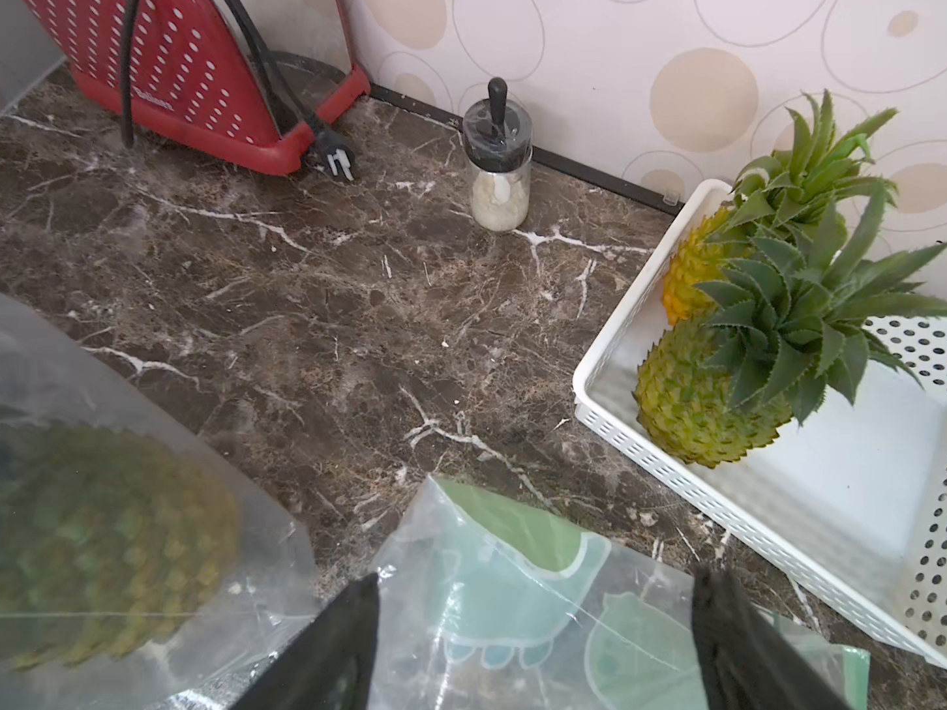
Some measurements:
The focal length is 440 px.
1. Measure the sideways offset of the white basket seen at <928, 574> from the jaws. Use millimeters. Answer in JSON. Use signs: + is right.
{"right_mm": 326}
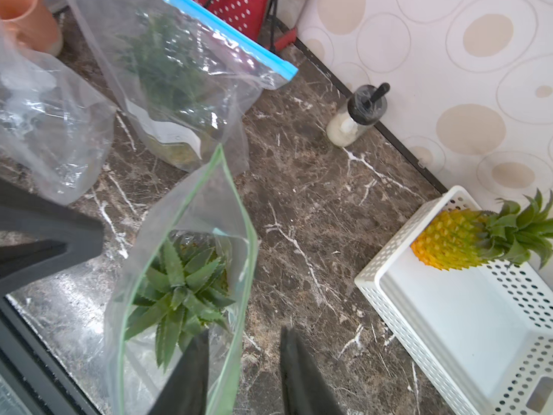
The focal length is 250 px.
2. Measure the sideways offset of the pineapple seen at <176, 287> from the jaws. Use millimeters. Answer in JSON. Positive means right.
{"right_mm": -63}
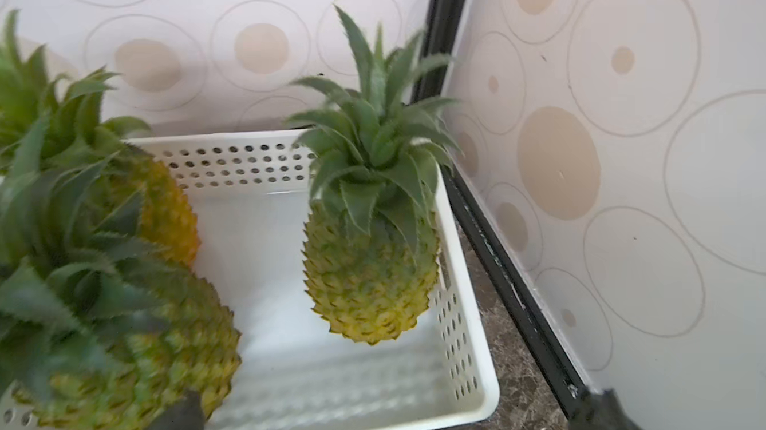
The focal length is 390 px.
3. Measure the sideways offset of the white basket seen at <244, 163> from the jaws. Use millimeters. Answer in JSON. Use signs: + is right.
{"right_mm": -147}
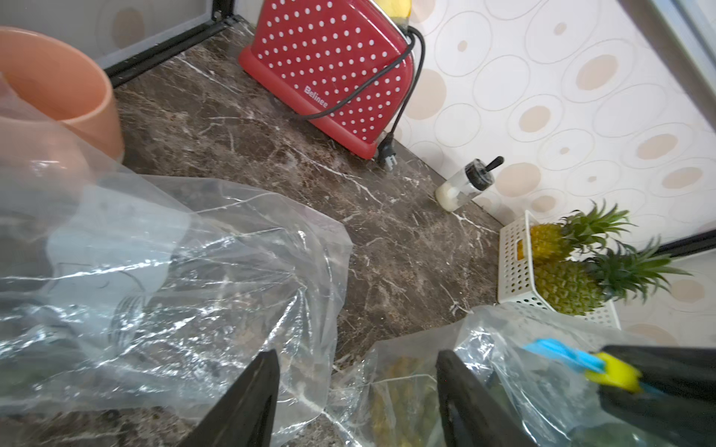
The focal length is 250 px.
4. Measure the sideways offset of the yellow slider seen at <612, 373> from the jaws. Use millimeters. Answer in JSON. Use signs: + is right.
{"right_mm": 90}
